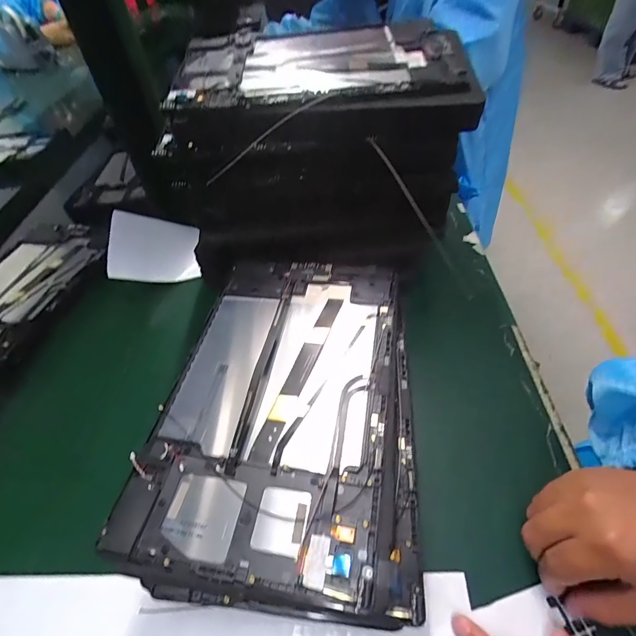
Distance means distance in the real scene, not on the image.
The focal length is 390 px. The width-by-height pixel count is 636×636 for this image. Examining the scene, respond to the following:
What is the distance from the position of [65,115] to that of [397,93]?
149.8 centimetres

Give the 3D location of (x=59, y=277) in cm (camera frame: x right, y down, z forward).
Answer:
(-32.1, -5.1, 48.3)

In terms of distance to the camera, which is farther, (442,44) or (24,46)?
(24,46)

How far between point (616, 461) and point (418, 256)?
224 mm

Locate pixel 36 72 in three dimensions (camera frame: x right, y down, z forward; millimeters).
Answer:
(-946, -825, 1303)

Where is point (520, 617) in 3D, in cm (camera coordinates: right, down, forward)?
(12.3, 18.2, 23.6)

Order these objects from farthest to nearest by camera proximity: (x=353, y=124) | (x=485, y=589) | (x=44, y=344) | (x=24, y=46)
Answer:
(x=24, y=46)
(x=44, y=344)
(x=353, y=124)
(x=485, y=589)

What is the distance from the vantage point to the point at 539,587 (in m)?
0.24

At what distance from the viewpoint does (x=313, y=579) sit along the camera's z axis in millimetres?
190

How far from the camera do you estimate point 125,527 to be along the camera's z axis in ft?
0.70

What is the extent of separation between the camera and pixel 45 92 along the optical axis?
1.36 meters

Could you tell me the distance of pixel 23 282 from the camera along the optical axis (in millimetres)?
486

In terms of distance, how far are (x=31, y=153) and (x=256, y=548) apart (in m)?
0.87

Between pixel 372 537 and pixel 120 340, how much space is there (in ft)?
1.22

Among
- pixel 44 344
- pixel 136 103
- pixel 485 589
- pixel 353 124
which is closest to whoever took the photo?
pixel 485 589

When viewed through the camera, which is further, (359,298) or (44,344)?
(44,344)

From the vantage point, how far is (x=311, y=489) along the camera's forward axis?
0.720ft

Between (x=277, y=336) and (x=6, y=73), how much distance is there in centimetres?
164.2

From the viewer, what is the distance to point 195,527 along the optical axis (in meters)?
0.21

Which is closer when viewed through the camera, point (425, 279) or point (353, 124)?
point (353, 124)

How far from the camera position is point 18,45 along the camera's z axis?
1.24 metres

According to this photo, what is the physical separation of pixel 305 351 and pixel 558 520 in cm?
18.3

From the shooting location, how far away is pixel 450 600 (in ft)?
0.80
